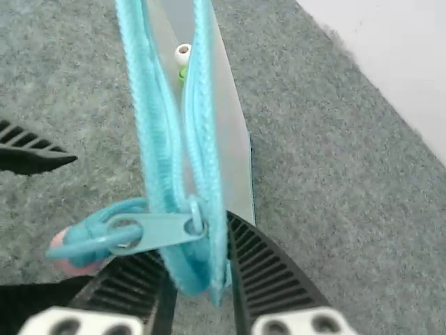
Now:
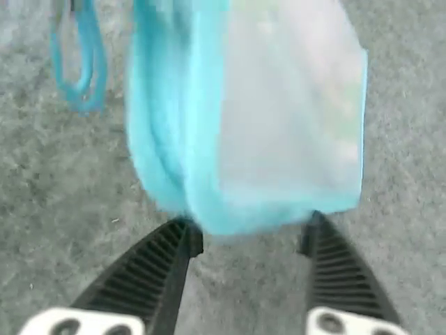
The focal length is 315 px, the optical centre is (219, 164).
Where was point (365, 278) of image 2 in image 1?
on the gripper
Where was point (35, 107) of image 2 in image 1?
[26, 203]
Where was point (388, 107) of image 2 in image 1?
[322, 164]
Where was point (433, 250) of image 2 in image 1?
[381, 282]
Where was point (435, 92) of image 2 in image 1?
[362, 145]
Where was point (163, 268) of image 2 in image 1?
on the gripper
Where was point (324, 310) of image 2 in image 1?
on the gripper
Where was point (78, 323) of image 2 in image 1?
on the gripper
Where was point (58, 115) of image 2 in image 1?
[45, 208]
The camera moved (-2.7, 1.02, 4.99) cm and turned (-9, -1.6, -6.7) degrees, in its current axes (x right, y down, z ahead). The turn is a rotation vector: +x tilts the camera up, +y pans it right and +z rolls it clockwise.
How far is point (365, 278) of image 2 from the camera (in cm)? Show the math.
Same point in image 1: it moves with the camera, so can't triangulate
Depth ~ 9.0 cm
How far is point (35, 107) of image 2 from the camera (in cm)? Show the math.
Same point in image 1: (26, 203)
Lens distortion: small
With the camera's turn undone = (26, 203) rotated by (9, 1.6, 6.7) degrees = (38, 131)
Shift in y = 131 - 107 = 24 px
Pixels from centre = 131 - 164 = -33 px
Depth = (focal length * move down - pixels from centre * move ahead) / shift = (315 * 1.02 - (-33) * 4.99) / 24 = (321.3 - (-164.67)) / 24 = 485.97 / 24 = 20.2 cm
